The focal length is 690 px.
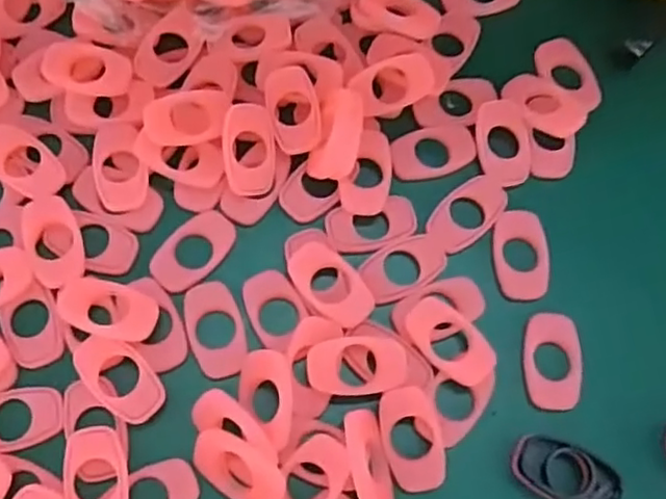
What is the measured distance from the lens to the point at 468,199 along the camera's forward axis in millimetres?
257

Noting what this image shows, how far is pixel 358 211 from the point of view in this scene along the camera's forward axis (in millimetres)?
248

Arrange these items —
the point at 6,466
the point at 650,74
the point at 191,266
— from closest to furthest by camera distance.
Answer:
the point at 6,466
the point at 191,266
the point at 650,74

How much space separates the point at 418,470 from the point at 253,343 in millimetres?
67

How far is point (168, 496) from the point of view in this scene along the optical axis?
8.43 inches

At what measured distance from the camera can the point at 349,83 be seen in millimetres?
254

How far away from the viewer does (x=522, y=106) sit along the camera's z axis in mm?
264

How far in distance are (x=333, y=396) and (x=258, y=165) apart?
0.278ft

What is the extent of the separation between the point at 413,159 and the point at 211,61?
84 mm

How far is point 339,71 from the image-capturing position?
255 mm

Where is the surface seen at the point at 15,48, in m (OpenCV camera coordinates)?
(-0.120, -0.076, 0.255)

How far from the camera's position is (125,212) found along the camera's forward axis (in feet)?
0.79

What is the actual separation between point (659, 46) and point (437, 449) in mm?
185

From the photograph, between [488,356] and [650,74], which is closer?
[488,356]

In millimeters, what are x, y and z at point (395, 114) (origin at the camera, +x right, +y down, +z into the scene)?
(24, -51, 263)

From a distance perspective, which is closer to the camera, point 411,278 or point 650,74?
point 411,278

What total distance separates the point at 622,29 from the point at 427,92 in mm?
89

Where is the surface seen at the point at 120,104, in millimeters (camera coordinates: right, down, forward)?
(-79, -54, 252)

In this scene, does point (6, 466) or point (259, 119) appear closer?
point (6, 466)

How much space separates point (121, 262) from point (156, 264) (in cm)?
1.3

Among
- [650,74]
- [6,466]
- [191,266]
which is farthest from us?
[650,74]

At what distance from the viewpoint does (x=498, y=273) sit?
250 mm

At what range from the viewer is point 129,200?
24.0 cm
